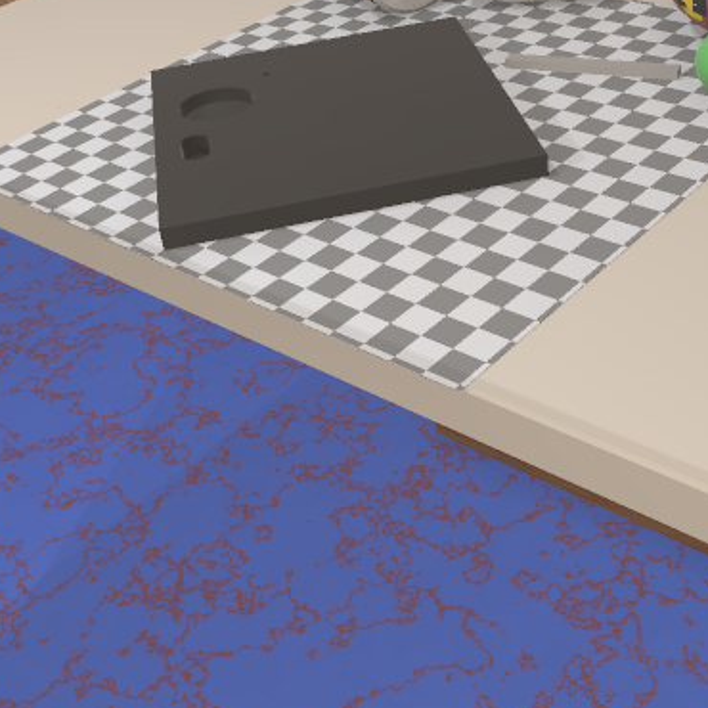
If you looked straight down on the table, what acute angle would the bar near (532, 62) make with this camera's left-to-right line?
26°.
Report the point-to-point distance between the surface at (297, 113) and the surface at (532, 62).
16 centimeters.
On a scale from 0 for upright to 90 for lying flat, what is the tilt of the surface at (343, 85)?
90°.
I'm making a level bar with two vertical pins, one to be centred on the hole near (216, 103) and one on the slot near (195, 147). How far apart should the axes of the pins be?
6 centimeters.
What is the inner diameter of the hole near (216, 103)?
5 centimeters.
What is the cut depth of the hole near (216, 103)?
1 centimeter.
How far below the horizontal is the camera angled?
36°.
